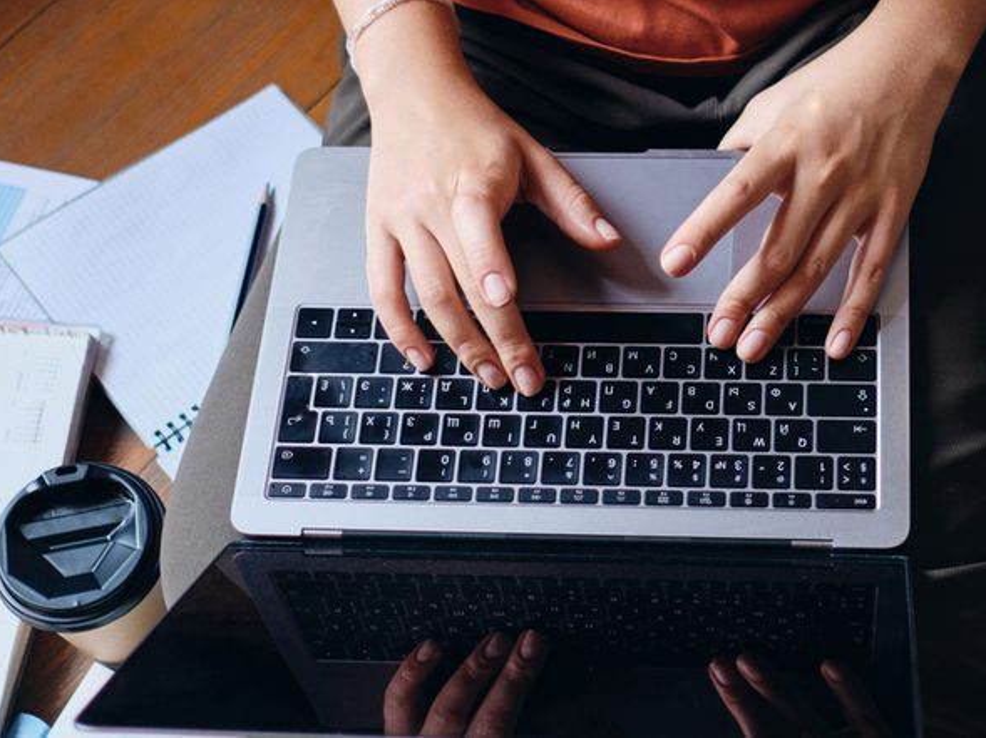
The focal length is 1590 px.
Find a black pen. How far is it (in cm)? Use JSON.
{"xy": [256, 250], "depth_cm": 98.3}
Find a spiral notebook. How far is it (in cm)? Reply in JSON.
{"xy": [166, 260], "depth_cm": 99.5}
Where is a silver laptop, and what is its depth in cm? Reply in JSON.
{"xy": [596, 397], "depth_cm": 69.7}
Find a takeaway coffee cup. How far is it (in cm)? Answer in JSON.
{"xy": [84, 558], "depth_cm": 80.9}
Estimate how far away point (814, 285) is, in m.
0.696
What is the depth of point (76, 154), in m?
1.041
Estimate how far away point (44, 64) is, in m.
1.067
